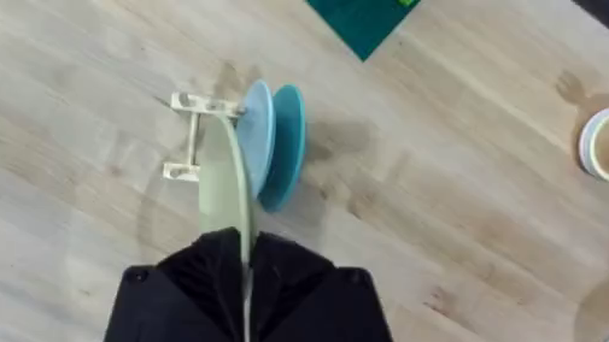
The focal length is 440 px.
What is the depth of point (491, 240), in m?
0.498
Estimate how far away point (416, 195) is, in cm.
48.1
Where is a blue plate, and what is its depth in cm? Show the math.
Location: (290, 102)
Opposite edges: (276, 210), (295, 87)
Span in the image = sqrt((295 - 276)**2 + (210 - 87)**2) = 124 px
Real span ~ 10.2 cm
Depth = focal length * real span / span in the image = 440 * 10.2 / 124 = 36.2 cm
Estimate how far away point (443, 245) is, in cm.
49.3
